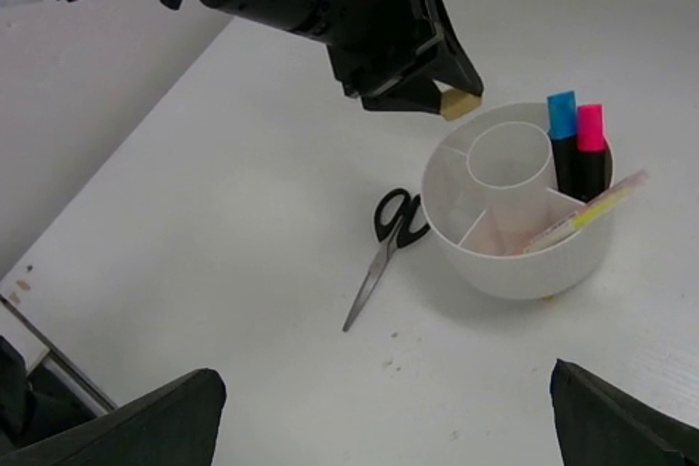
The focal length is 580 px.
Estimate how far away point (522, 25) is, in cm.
64.3
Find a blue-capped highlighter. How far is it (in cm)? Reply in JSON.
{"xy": [560, 104], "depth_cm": 43.6}
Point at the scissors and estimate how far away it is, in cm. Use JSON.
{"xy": [394, 233], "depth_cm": 56.6}
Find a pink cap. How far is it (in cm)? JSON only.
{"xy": [589, 112], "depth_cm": 42.3}
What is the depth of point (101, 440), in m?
0.094
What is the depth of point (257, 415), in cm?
53.1
